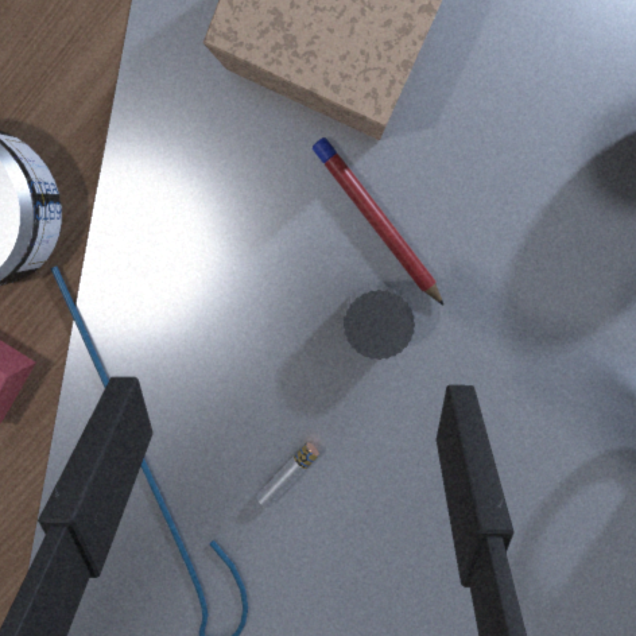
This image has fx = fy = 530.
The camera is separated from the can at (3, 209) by 10 in.
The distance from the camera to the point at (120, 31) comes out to 11 in.
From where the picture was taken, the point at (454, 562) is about 13 in away.
